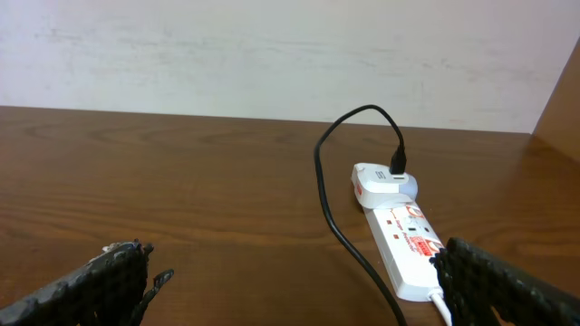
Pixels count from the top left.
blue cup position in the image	Can't see any blue cup.
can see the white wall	Yes.
